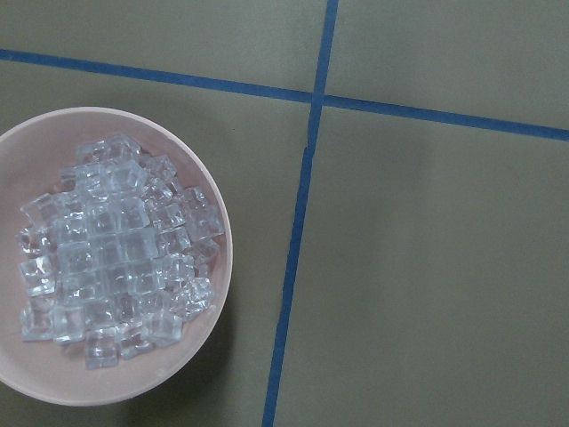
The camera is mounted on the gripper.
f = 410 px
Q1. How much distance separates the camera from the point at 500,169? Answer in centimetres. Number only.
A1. 37.2

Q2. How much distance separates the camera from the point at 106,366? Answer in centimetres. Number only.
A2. 31.5

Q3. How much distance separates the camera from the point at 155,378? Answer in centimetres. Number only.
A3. 28.0

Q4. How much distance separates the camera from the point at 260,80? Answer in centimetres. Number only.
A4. 37.9

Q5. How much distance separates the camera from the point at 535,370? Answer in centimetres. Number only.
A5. 36.4

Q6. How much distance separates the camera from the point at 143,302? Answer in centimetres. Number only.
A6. 32.0

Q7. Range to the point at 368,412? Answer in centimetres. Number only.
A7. 36.5

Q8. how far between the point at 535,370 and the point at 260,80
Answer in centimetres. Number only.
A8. 36.0

